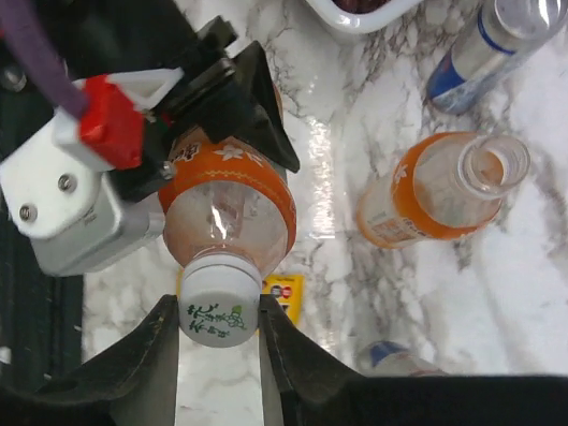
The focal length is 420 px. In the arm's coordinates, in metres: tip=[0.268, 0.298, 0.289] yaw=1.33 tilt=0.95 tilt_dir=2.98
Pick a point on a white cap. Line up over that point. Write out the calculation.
White cap: at (220, 283)
Going straight down, the gripper lands at: (221, 304)
Gap right in the image ≈ 0.002 m
Gap up in the image ≈ 0.008 m
Image right, in the arm's axes = (cos(yaw), sin(yaw)) = (cos(1.33), sin(1.33)) = (0.238, 0.971)
Image up, in the arm's axes = (-sin(yaw), cos(yaw)) = (-0.971, 0.238)
Move = gap right × image right + gap up × image up = 0.002 × (0.238, 0.971) + 0.008 × (-0.971, 0.238) = (-0.007, 0.004) m
New position = tip + move = (0.268, 0.298) + (-0.007, 0.004) = (0.261, 0.302) m
Distance to move = √((-0.007)² + 0.004²) = 0.008 m
Already lined up (within 0.02 m)? 0.008 < 0.02, so yes
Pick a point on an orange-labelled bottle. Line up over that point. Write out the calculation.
Orange-labelled bottle: at (447, 188)
Going straight down, the gripper lands at: (221, 304)
Gap right in the image ≈ 0.108 m
Gap up in the image ≈ 0.056 m
Image right, in the arm's axes = (cos(yaw), sin(yaw)) = (cos(1.33), sin(1.33)) = (0.238, 0.971)
Image up, in the arm's axes = (-sin(yaw), cos(yaw)) = (-0.971, 0.238)
Move = gap right × image right + gap up × image up = 0.108 × (0.238, 0.971) + 0.056 × (-0.971, 0.238) = (-0.029, 0.118) m
New position = tip + move = (0.268, 0.298) + (-0.029, 0.118) = (0.239, 0.416) m
Distance to move = √((-0.029)² + 0.118²) = 0.122 m
Already lined up (within 0.02 m)? 0.122 ≥ 0.02, so no
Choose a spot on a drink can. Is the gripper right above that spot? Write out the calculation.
Drink can: at (516, 20)
Going straight down, the gripper lands at: (221, 304)
Gap right in the image ≈ 0.177 m
Gap up in the image ≈ 0.177 m
Image right, in the arm's axes = (cos(yaw), sin(yaw)) = (cos(1.33), sin(1.33)) = (0.238, 0.971)
Image up, in the arm's axes = (-sin(yaw), cos(yaw)) = (-0.971, 0.238)
Move = gap right × image right + gap up × image up = 0.177 × (0.238, 0.971) + 0.177 × (-0.971, 0.238) = (-0.130, 0.214) m
New position = tip + move = (0.268, 0.298) + (-0.130, 0.214) = (0.138, 0.512) m
Distance to move = √((-0.130)² + 0.214²) = 0.250 m
Lined up (within 0.02 m)? 0.250 ≥ 0.02, so no
